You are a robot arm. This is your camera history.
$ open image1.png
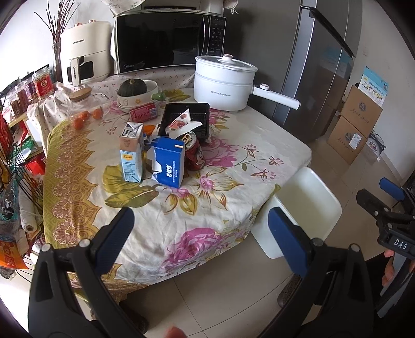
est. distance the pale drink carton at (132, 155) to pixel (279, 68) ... 66 centimetres
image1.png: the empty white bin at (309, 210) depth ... 49 centimetres
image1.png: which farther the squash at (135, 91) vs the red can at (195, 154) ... The squash
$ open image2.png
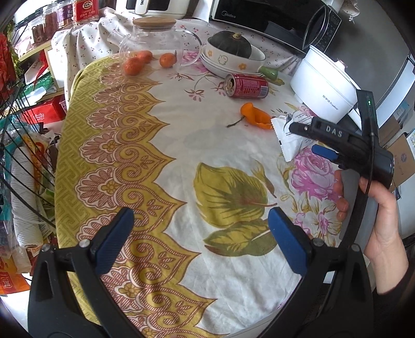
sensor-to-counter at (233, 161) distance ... 23 centimetres
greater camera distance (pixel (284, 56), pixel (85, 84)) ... Pixel (284, 56)
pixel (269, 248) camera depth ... 17 centimetres
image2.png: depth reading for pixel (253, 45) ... 38 centimetres
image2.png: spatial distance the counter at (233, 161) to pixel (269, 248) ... 13 centimetres
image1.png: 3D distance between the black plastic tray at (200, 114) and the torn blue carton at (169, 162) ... 16 centimetres
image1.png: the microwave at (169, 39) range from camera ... 47 centimetres
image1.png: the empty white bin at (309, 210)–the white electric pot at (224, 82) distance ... 56 centimetres
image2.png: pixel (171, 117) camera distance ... 24 centimetres
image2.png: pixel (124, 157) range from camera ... 19 centimetres
